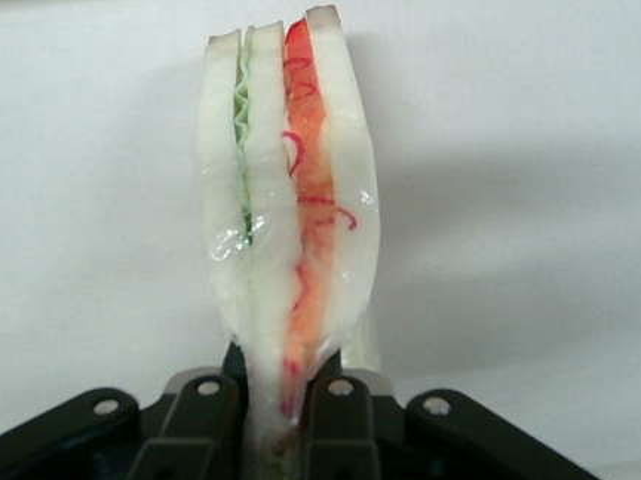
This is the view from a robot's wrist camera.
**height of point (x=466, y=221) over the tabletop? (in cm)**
~0.0 centimetres

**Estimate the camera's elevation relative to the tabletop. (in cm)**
~24.4 centimetres

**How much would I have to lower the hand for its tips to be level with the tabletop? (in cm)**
~8.8 centimetres

